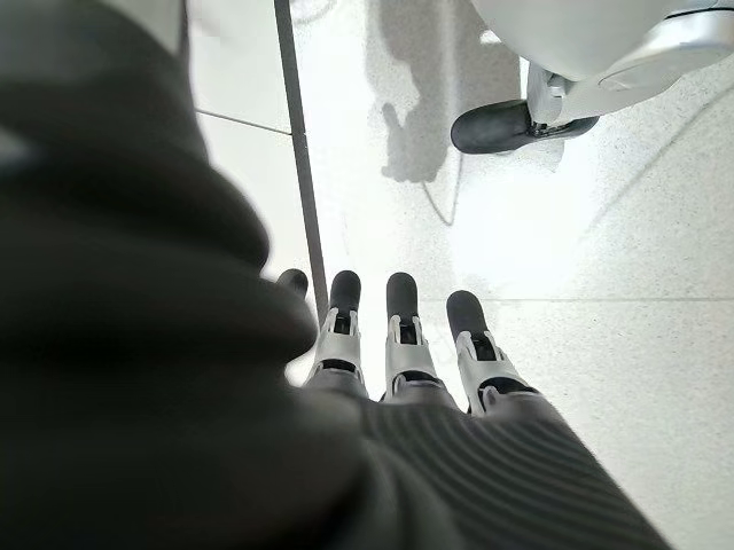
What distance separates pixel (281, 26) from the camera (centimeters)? 50.3 centimeters.
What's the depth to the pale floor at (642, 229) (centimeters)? 45.4 centimeters.
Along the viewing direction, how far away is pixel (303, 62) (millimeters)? 547 millimeters.
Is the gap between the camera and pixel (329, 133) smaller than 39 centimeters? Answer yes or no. No.
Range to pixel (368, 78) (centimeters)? 52.2 centimeters.
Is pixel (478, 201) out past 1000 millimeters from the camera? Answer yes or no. No.
